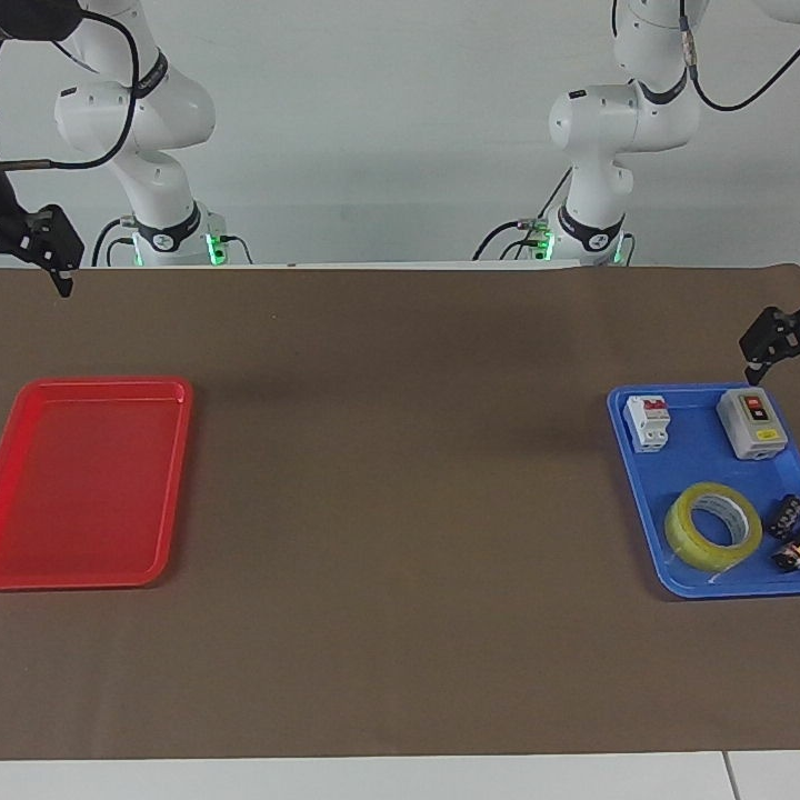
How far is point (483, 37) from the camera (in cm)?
153.2
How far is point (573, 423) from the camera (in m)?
1.060
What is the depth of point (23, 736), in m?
0.788
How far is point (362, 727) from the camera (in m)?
0.799
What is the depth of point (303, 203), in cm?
188.1
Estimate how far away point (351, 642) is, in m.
0.857
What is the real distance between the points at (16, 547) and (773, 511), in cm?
104.5
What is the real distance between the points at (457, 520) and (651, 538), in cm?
26.1
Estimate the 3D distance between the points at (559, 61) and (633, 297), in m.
0.713
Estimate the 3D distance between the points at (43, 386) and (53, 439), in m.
0.092
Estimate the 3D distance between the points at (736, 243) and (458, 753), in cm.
182.5
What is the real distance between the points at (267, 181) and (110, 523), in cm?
115.9
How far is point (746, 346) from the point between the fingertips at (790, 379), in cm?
8.7
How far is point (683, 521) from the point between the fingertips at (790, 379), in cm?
24.3
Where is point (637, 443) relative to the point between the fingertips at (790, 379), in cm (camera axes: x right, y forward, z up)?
-8.4, 24.0, -8.8
